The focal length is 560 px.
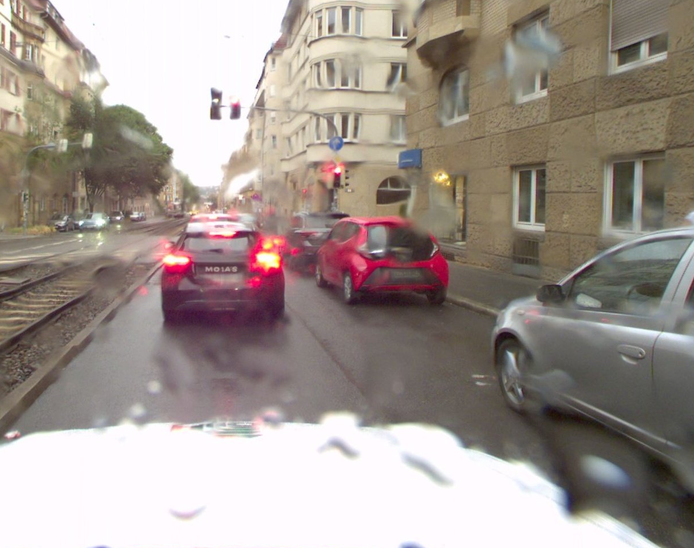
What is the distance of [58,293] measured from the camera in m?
10.6

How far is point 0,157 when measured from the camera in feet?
120

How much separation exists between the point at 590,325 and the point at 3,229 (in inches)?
1632

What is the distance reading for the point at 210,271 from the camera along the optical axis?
750 cm

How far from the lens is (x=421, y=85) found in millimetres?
18633

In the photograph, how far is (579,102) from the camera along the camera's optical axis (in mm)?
11354

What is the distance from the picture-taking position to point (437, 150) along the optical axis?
17.6 m

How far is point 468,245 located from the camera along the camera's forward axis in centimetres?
1594

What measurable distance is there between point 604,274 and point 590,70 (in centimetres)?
832

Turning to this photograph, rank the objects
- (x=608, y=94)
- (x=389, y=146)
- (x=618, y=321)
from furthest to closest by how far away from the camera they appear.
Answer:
(x=389, y=146) > (x=608, y=94) > (x=618, y=321)

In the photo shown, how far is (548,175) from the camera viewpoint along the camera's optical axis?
12.3 m

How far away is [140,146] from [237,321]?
184 feet

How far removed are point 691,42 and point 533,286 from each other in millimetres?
6785

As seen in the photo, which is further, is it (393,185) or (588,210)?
(393,185)

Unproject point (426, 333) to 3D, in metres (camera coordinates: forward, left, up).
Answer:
(9.45, -1.11, -0.89)

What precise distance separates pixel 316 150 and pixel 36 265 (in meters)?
22.4

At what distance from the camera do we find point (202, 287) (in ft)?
23.9

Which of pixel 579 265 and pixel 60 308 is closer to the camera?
pixel 579 265

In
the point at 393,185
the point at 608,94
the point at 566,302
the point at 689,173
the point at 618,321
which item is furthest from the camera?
the point at 393,185

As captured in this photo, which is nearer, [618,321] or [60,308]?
[618,321]

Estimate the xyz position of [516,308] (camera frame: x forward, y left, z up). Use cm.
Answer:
(480, -122, -24)

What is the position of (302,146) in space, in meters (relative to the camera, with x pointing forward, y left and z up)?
(41.21, 3.46, 9.40)

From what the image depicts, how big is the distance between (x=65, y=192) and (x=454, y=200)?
1978 inches
